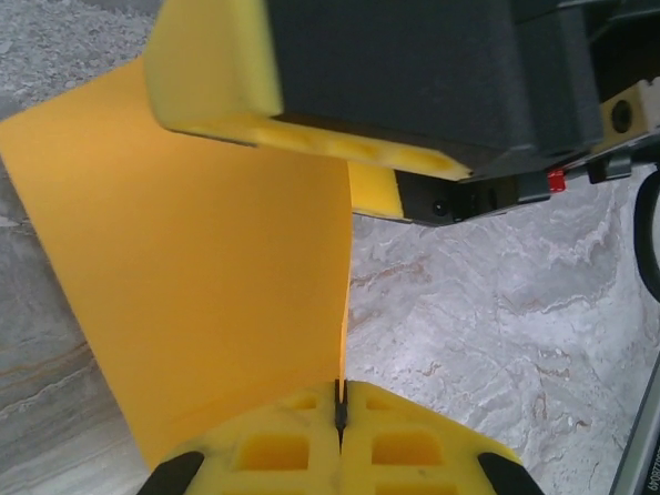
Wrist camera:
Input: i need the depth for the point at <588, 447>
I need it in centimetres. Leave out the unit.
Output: 26.6
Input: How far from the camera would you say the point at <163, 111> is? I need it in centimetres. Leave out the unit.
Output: 8.0
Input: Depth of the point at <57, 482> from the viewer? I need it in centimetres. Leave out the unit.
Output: 12.2
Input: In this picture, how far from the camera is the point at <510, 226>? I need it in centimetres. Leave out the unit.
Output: 27.5
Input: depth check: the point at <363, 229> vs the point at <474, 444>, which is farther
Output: point at <363, 229>
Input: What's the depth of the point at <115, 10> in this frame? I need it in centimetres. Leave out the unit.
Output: 16.5
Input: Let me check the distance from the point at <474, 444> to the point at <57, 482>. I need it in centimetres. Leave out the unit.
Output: 12.0
